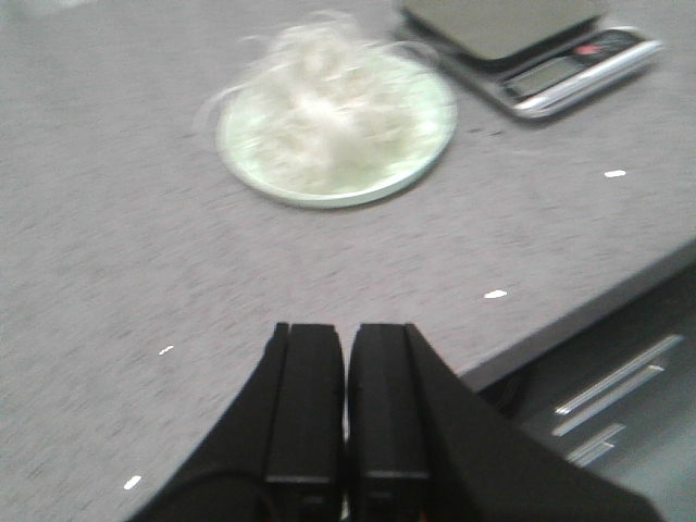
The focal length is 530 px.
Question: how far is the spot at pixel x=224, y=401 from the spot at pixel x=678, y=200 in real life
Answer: Straight line: 312 mm.

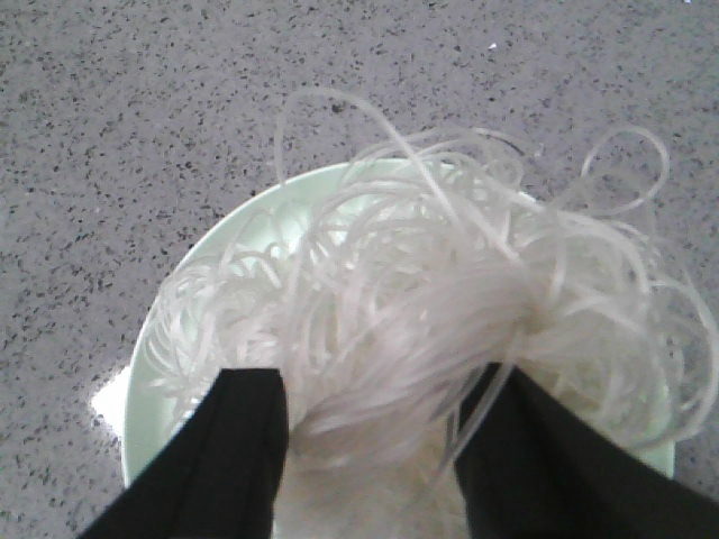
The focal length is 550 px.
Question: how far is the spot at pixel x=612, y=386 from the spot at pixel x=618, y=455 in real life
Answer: Straight line: 63 mm.

